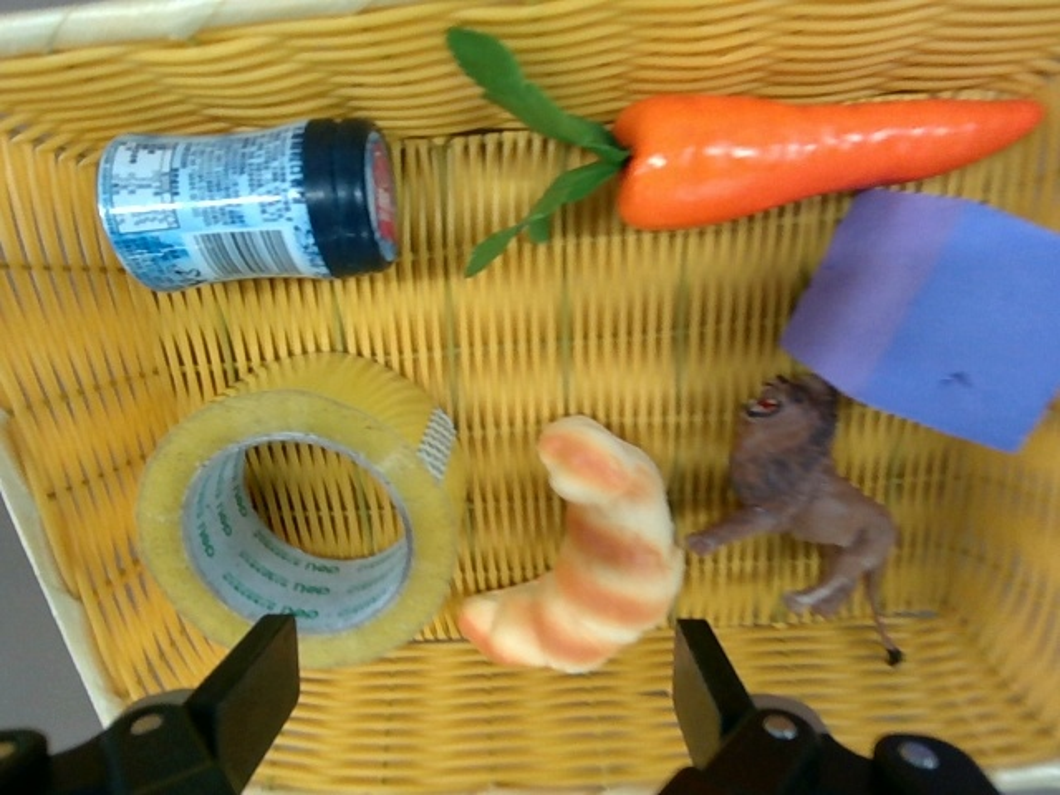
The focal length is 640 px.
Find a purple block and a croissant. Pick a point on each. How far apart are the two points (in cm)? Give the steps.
Purple block: at (929, 315), depth ≈ 18.3 cm
Croissant: at (587, 555), depth ≈ 24.8 cm
Offset across the image ≈ 12.6 cm
Depth offset = 24.8 − 18.3 = 6.5 cm
Distance = √(offset across the image² + depth offset²) = √(12.6² + 6.5²) = 14.2 cm
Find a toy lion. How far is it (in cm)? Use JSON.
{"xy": [810, 497], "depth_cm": 23.6}
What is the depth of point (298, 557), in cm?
27.5
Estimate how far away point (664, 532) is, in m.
0.25
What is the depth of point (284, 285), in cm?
24.1
